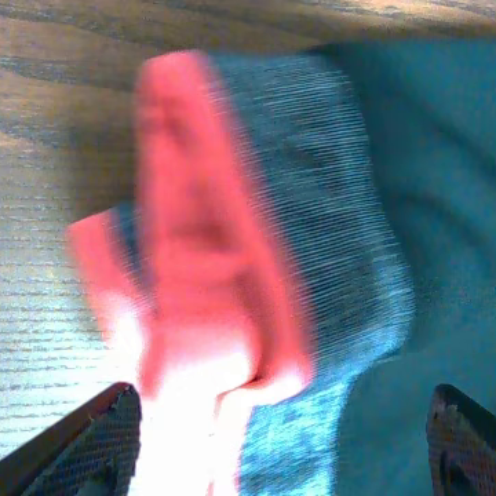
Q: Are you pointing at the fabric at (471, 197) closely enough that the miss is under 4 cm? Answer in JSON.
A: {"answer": false}
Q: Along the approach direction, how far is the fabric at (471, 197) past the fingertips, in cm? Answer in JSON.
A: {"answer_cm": 9.2}
